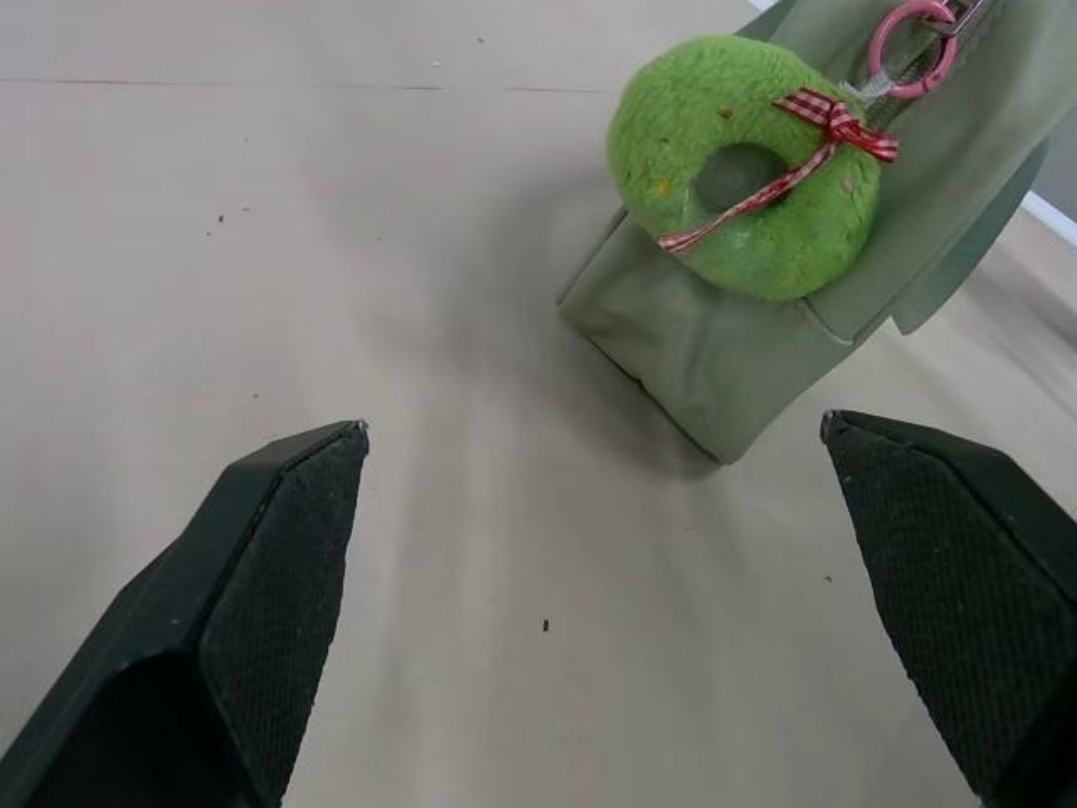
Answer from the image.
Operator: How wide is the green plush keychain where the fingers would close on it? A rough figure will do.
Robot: Roughly 8cm.
